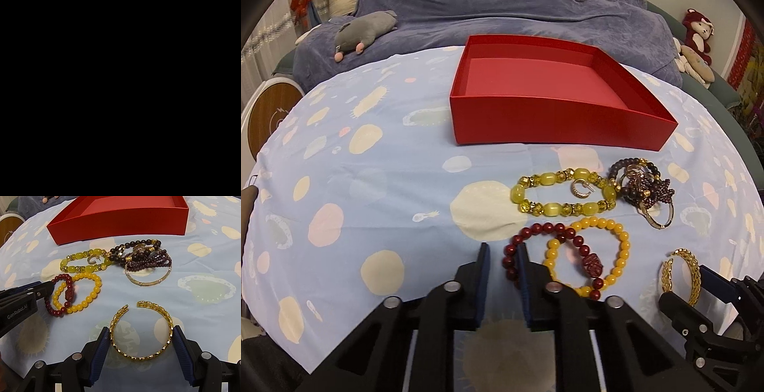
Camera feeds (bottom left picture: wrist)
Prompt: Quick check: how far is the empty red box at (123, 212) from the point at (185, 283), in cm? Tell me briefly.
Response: roughly 12.9 centimetres

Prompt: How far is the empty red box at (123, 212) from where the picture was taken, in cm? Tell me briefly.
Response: Somewhere near 16.9 centimetres.

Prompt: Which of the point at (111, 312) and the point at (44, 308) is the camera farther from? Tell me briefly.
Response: I'd go with the point at (44, 308).

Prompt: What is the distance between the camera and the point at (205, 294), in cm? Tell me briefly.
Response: Approximately 12.7 centimetres.

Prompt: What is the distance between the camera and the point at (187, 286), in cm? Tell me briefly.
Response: 13.7 centimetres, roughly.

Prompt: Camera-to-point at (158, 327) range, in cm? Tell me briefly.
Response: Roughly 12.3 centimetres from the viewpoint.

